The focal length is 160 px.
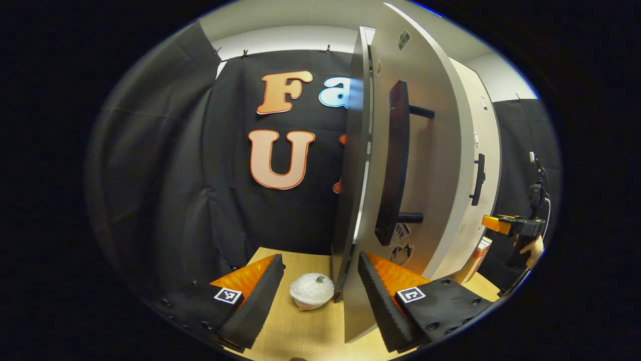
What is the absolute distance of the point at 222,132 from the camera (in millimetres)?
612

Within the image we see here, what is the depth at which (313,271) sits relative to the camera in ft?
1.99

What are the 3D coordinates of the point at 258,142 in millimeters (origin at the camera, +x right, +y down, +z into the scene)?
(-271, -201, 638)

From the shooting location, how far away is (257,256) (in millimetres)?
649

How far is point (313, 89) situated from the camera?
63.0 cm

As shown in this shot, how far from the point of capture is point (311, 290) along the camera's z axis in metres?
0.30

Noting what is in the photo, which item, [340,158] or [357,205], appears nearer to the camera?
[357,205]

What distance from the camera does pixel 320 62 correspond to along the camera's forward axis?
2.046 ft

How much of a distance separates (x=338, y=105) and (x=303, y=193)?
1.546 ft

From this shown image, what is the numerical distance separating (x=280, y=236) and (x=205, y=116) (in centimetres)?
76.3

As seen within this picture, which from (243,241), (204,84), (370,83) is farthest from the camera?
(243,241)

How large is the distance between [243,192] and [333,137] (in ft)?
1.62

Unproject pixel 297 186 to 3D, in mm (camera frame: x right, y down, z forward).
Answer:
(-99, 19, 675)

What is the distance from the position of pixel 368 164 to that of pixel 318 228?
0.50 metres

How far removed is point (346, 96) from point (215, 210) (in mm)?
863

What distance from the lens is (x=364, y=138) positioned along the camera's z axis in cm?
29.6

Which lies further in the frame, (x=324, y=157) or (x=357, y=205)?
(x=324, y=157)

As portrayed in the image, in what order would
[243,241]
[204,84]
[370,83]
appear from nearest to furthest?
1. [370,83]
2. [204,84]
3. [243,241]

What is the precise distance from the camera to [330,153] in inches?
25.68

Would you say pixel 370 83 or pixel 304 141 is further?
pixel 304 141

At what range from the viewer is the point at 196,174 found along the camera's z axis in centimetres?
54.6

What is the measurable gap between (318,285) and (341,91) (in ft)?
2.70

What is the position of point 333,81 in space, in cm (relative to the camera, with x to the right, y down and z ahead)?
(6.1, -55.0, 62.6)
